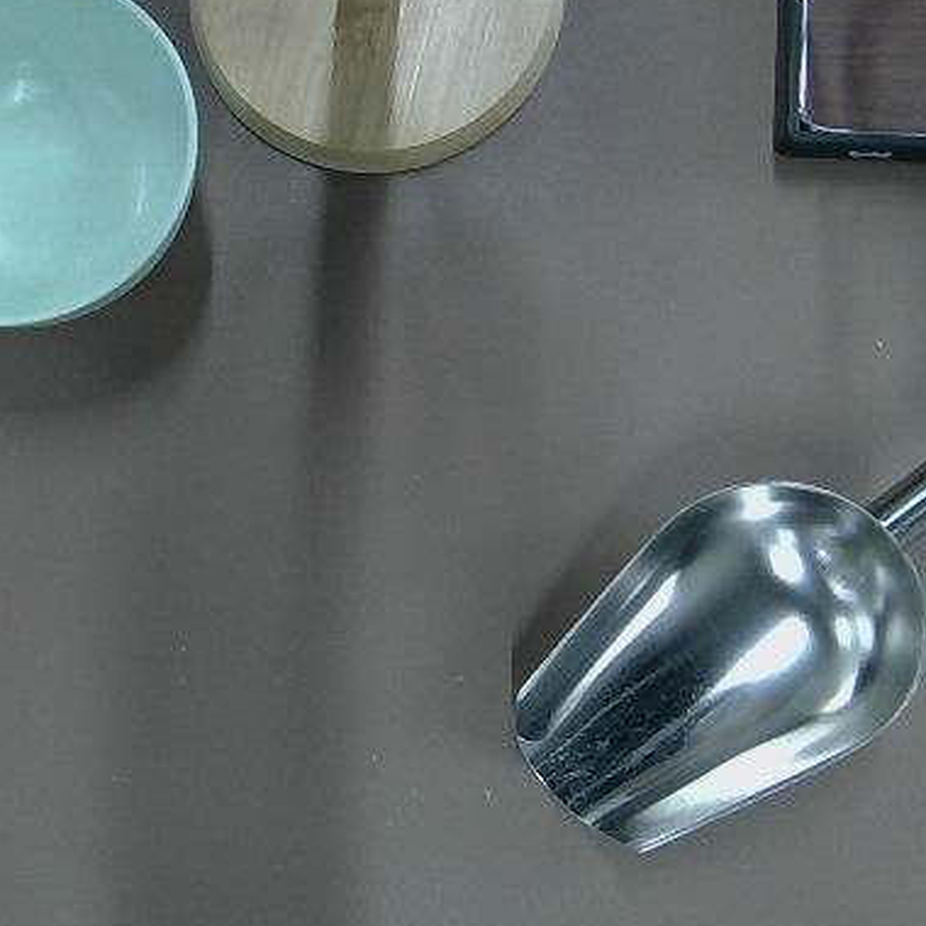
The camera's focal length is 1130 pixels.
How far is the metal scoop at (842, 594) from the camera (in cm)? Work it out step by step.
Real size ~ 8.3 cm
Endpoints: (787, 484), (900, 711)
Size in the image = sqrt((900 - 787)**2 + (711 - 484)**2) = 254 px
Depth = focal length * real size / size in the image = 1130 * 8.3 / 254 = 36.9 cm
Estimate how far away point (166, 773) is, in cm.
42.7
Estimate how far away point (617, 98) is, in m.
0.448
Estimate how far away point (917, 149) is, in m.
0.428
